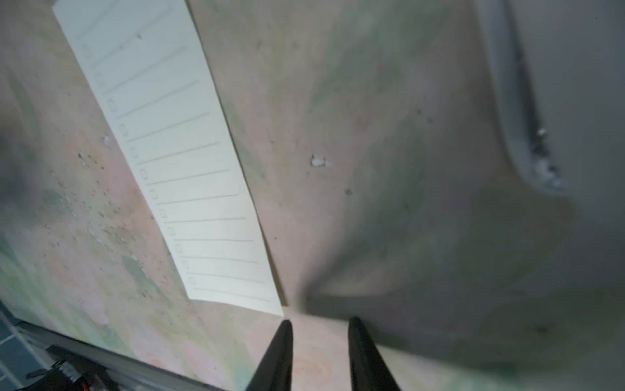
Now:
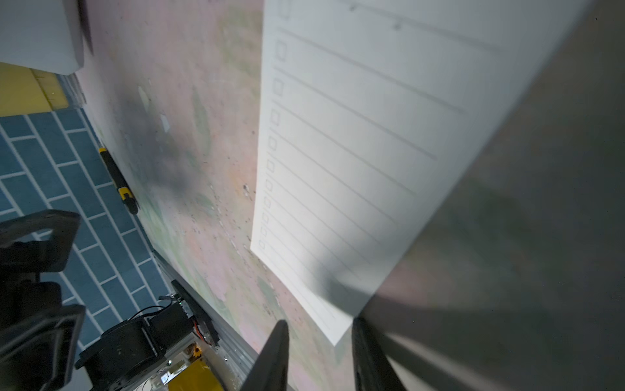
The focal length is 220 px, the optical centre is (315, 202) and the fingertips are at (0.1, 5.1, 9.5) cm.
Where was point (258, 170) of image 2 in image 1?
[85, 129]
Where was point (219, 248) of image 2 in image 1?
[82, 249]
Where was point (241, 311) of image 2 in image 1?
[125, 319]
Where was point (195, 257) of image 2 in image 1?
[64, 284]
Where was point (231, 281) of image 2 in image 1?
[104, 285]
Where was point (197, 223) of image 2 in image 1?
[53, 232]
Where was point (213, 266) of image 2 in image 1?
[84, 281]
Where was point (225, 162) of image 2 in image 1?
[56, 137]
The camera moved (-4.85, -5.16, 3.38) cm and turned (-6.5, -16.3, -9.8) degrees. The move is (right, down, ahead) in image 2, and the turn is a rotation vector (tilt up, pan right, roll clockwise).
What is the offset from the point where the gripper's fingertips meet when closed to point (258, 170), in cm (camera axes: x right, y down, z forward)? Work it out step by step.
In image 1: (85, 129)
Lens distortion: small
Corrected for the turn = (85, 129) rotated by (6.5, 16.3, 9.8) degrees = (195, 90)
Disparity in y = 90 - 170 = -80 px
Pixels from centre = 90 - 202 = -112 px
Depth = (focal length · move down - pixels from centre · move ahead) / disparity = (220 · (-5.16) - (-112) · 3.38) / (-80) = (-1135.2 - (-378.56)) / (-80) = -756.64 / (-80) = 9.5 cm
Right of the camera = (x - centre x) · depth / focal length = (258 - 315) · 9.5 / 220 = -2.5 cm
Down from the camera = (y - centre y) · depth / focal length = (170 - 202) · 9.5 / 220 = -1.4 cm
From the fingertips = (right, down, depth) - fingertips = (-2.5, -1.4, 9.5) - (0.1, 5.1, 9.5) = (-2.6, -6.5, 0.0) cm
Between the fingers? no
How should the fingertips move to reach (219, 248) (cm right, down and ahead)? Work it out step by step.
In image 1: (82, 249)
Lens distortion: small
Corrected for the turn = (82, 249) rotated by (6.5, 16.3, 9.8) degrees = (186, 189)
Disparity in y = 189 - 248 = -59 px
Pixels from centre = 189 - 202 = -13 px
Depth = (focal length · move down - pixels from centre · move ahead) / disparity = (220 · (-5.16) - (-13) · 3.38) / (-59) = (-1135.2 - (-43.94)) / (-59) = -1091.26 / (-59) = 18.5 cm
Right of the camera ≈ -8.1 cm
Down from the camera ≈ 3.6 cm
From the fingertips = (right, down, depth) - fingertips = (-8.1, 3.6, 18.5) - (0.1, 5.1, 9.5) = (-8.2, -1.5, 9.0) cm
Between the fingers? no
